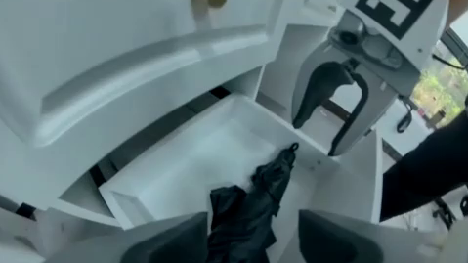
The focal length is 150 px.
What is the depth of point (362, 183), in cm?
19.8
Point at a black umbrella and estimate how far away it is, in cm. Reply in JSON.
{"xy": [240, 237], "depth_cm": 21.4}
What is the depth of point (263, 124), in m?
0.36
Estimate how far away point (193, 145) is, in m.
0.32
